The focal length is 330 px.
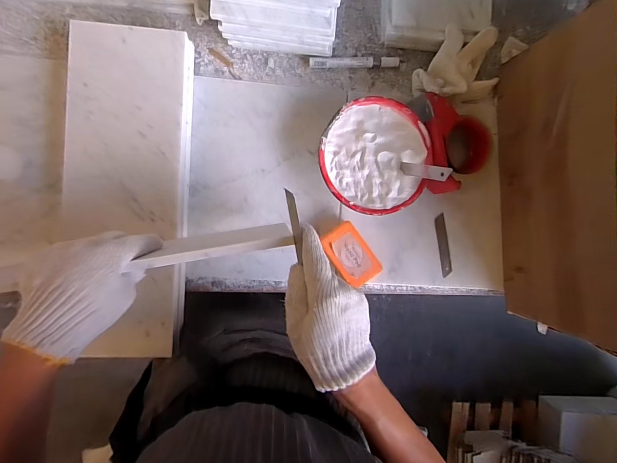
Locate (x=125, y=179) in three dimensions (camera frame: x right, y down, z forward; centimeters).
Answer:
(-25.1, -7.1, 45.7)

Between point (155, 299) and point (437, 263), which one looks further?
point (437, 263)

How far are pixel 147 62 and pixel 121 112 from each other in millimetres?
79

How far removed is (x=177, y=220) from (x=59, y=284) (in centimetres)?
21.0

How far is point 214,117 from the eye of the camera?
0.509 m

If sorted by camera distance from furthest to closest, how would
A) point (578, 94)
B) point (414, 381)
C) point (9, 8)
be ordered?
point (414, 381) > point (9, 8) > point (578, 94)

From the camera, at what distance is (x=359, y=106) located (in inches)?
19.10

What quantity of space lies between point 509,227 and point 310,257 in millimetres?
390

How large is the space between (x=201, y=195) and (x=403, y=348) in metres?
1.118

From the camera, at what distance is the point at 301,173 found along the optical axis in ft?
1.710

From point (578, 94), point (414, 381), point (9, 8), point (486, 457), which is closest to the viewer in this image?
point (578, 94)

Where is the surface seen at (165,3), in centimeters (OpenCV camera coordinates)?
(-21.1, -33.6, 49.1)

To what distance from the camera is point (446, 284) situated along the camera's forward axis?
0.551 m

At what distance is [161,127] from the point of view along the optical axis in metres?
0.465

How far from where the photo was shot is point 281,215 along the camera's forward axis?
20.47 inches

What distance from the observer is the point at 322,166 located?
0.481 meters

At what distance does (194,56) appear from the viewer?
1.667 ft

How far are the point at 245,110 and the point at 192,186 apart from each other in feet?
0.466

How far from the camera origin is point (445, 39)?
0.505 m

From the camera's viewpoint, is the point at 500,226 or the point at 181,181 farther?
the point at 500,226

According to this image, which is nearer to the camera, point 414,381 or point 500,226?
point 500,226

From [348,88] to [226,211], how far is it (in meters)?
0.277

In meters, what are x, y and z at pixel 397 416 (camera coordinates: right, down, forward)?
(0.086, 0.179, 0.322)
